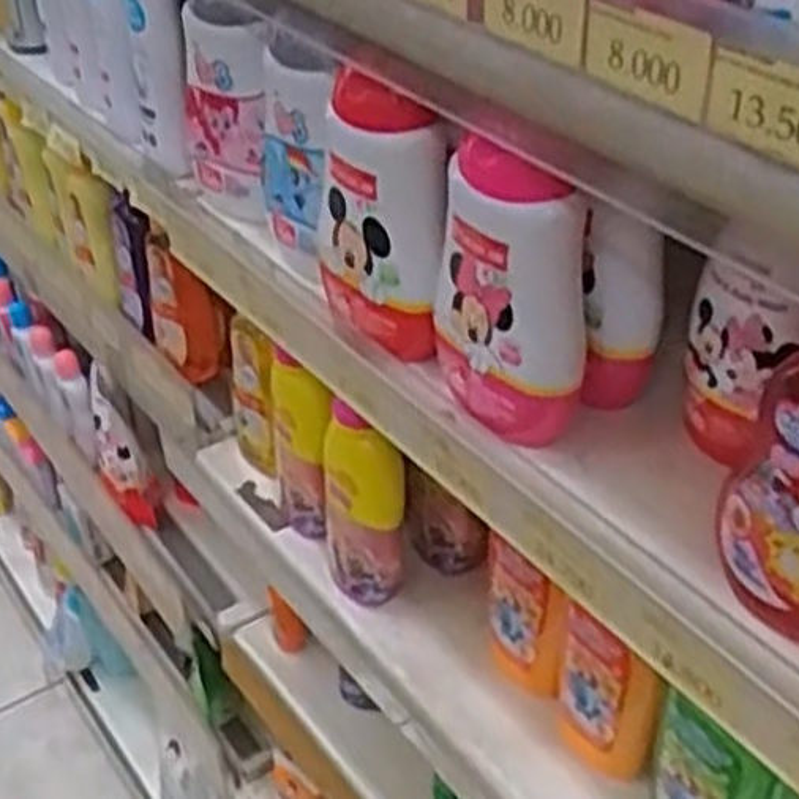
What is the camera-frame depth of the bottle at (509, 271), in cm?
55.9
